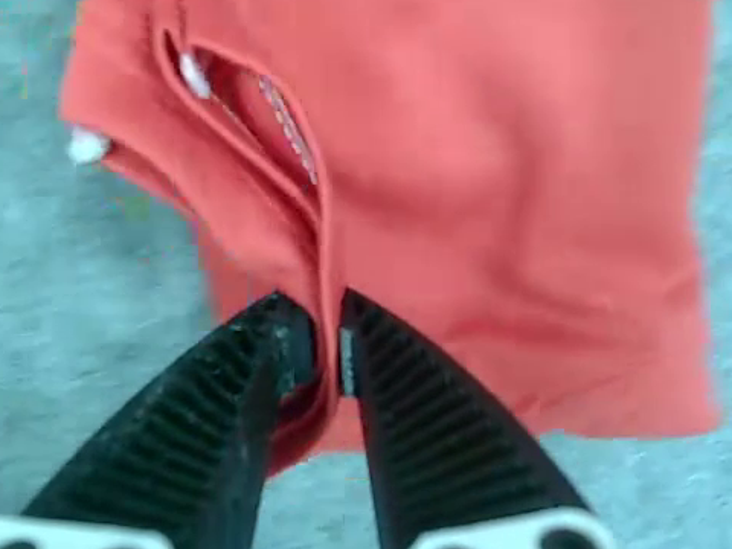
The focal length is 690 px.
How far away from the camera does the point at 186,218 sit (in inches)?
6.76

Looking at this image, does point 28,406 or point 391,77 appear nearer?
point 391,77

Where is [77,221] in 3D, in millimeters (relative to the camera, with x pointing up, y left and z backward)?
(13, 71, -166)

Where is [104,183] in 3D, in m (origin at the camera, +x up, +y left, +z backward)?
(0.022, 0.063, -0.163)

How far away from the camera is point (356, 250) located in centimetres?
18.1

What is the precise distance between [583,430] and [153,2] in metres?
0.166

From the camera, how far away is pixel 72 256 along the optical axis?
0.558ft

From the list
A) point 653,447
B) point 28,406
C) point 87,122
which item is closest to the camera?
point 87,122

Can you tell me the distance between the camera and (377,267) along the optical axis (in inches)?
7.27

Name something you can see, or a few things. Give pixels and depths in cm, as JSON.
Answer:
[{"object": "red shirt", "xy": [467, 109], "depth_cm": 16.6}]

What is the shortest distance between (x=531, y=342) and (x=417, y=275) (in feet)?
0.128

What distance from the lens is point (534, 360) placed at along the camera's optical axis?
0.200 metres

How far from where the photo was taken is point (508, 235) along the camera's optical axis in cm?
18.6

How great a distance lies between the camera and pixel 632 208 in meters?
0.186

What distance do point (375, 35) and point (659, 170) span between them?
0.084 meters

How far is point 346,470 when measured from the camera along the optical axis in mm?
229

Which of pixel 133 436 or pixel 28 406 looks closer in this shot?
pixel 133 436

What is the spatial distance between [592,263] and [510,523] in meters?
0.123
